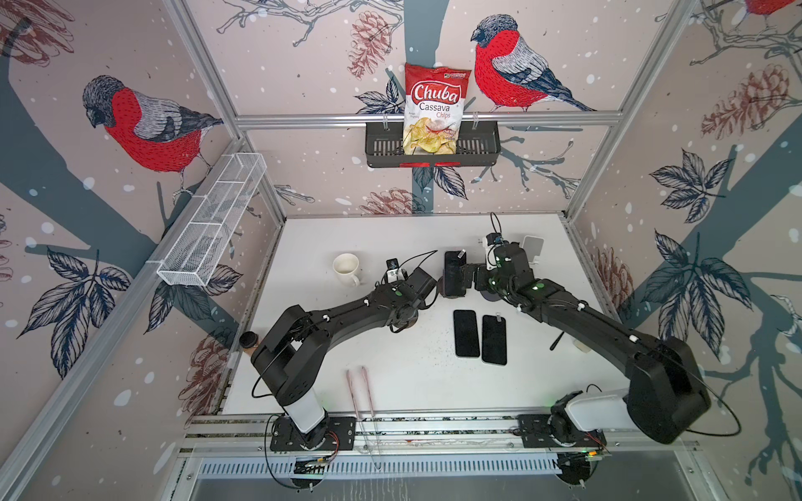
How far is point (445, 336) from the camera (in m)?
0.913
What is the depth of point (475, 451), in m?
0.720
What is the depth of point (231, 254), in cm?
96.5
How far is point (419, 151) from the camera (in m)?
0.888
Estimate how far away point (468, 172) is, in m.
1.143
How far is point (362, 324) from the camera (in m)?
0.550
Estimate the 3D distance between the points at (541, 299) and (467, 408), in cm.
39.8
